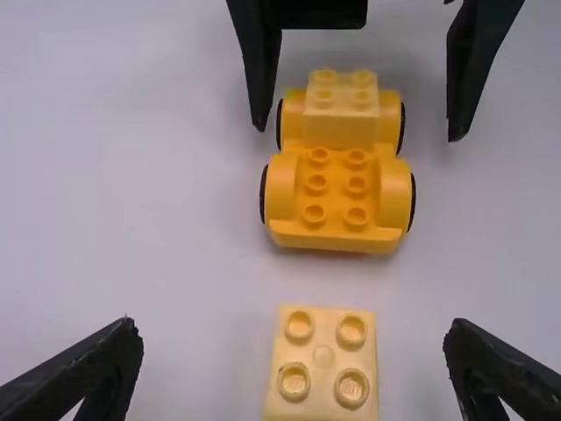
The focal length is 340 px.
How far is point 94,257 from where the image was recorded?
0.493 feet

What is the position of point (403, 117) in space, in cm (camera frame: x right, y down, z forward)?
(5.8, -4.8, 17.1)

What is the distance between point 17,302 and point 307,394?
12.5 centimetres

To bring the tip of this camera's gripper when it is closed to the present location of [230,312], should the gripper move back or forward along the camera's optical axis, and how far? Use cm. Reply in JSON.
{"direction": "forward", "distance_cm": 3.8}

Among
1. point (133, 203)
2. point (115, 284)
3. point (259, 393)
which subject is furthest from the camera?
point (133, 203)

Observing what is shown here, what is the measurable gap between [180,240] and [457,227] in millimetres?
125

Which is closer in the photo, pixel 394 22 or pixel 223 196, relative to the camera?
pixel 223 196

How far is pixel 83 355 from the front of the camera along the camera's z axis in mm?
71

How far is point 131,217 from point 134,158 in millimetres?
42

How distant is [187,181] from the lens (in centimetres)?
17.6

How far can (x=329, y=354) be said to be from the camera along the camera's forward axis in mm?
100

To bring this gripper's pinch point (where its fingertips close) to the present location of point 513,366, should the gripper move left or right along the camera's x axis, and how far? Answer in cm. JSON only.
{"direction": "right", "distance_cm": 4.4}

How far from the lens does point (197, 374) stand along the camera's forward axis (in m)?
0.119

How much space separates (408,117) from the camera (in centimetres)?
20.1

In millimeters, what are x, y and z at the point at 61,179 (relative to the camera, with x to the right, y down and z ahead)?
(-120, -18, 180)

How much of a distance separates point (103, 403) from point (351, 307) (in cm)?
8.6

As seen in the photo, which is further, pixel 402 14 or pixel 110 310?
pixel 402 14

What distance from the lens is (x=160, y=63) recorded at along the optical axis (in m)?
0.248

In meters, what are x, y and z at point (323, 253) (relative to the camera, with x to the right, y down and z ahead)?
(0.015, 0.017, 0.147)

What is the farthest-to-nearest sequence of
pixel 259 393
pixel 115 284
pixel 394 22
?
pixel 394 22, pixel 115 284, pixel 259 393

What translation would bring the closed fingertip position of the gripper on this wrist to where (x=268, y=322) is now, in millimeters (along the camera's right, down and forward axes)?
(-8, 7, 35)

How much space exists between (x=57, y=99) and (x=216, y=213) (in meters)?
0.155

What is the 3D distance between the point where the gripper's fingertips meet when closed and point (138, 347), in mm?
42

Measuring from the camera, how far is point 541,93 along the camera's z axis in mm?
211

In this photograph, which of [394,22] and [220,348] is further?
[394,22]

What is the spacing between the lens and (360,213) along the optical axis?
130 millimetres

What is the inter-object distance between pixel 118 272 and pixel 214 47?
19.0cm
